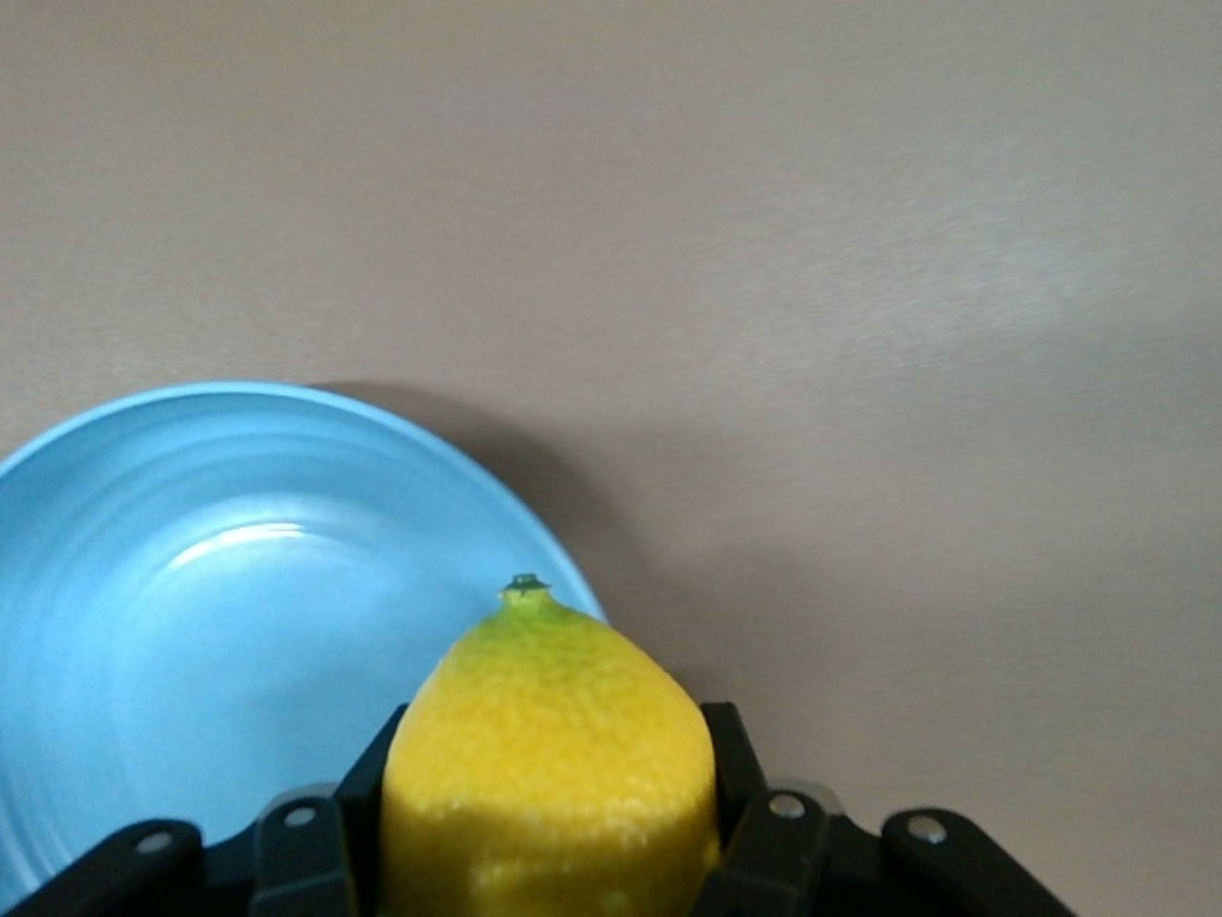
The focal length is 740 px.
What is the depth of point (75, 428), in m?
0.18
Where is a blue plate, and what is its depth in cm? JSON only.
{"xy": [243, 564], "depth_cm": 19.7}
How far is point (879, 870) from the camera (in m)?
0.10
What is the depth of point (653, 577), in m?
0.20
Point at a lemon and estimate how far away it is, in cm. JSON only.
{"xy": [548, 774], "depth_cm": 10.5}
